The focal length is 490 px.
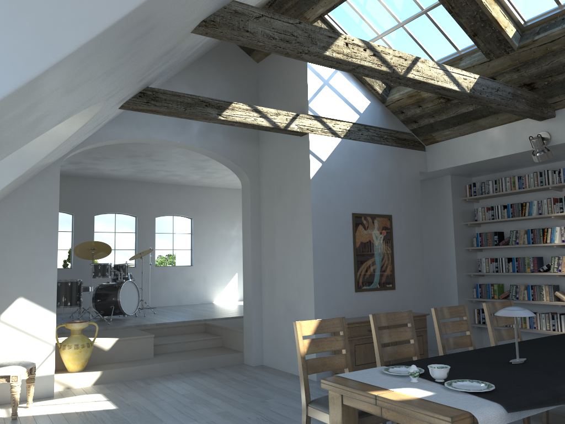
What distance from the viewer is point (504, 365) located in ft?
10.3

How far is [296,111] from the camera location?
6.56 meters

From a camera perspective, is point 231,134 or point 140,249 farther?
point 140,249

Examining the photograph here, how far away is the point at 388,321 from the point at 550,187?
399 cm

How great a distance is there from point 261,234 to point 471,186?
3.46 meters

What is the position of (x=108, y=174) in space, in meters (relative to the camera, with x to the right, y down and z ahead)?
(-3.78, -0.81, 10.62)

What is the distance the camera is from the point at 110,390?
573 cm

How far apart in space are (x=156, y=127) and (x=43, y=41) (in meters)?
4.95

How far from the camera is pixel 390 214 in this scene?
694 cm

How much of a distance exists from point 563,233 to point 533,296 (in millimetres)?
994

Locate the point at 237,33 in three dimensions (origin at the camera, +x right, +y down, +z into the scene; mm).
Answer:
(-328, -1298, 3569)

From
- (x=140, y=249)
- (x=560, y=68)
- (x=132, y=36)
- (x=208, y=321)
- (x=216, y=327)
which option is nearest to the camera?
(x=132, y=36)

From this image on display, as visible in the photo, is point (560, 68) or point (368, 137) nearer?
point (560, 68)

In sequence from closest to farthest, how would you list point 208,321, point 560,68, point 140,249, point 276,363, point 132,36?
point 132,36 < point 560,68 < point 276,363 < point 208,321 < point 140,249

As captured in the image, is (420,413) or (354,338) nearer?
(420,413)

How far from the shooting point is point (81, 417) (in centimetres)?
473

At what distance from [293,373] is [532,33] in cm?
489

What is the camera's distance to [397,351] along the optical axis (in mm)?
4035

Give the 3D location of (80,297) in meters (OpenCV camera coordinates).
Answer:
(-3.51, 1.48, 8.51)

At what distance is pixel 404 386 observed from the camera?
8.74 ft

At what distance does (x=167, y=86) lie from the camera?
6652 mm

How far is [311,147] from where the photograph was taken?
6283 mm

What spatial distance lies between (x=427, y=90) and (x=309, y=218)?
216 cm
